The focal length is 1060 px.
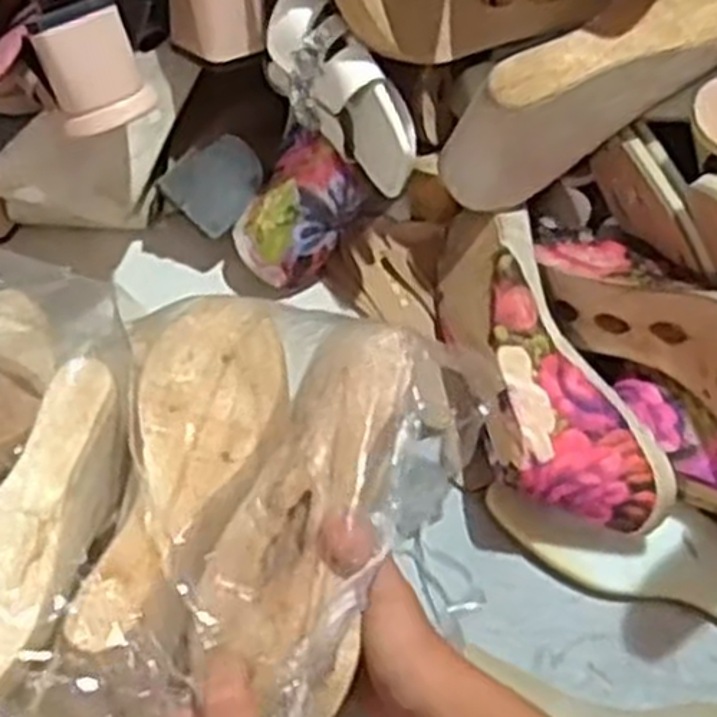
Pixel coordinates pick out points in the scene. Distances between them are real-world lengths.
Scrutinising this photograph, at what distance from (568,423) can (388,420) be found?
135 mm

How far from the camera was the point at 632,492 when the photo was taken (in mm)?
585

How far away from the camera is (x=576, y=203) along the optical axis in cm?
71.4

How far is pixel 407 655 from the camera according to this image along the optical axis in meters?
0.481

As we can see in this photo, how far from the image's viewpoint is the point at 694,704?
58.0 centimetres

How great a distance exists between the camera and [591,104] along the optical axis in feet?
1.978

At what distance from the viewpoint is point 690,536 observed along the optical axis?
24.74 inches

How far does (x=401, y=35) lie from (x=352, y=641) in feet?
1.079

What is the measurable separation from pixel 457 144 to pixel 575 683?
12.45 inches

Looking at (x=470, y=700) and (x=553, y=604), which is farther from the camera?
(x=553, y=604)

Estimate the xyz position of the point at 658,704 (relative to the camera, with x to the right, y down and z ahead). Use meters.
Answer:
(0.165, 0.190, 0.594)

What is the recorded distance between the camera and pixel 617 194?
67.9cm

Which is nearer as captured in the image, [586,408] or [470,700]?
[470,700]

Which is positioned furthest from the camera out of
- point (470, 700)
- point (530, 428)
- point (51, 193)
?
point (51, 193)

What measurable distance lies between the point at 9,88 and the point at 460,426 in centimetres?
35.4

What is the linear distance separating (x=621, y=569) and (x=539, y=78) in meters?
0.281

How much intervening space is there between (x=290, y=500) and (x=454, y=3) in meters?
0.319

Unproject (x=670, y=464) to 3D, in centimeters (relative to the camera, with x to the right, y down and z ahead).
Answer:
(17.5, 5.9, 60.0)

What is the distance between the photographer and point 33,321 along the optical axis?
2.121 ft

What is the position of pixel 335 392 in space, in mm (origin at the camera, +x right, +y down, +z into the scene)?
(-11, 16, 506)

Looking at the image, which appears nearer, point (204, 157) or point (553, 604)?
point (553, 604)

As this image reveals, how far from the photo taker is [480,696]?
1.540 feet

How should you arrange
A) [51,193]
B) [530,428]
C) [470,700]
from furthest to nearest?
1. [51,193]
2. [530,428]
3. [470,700]
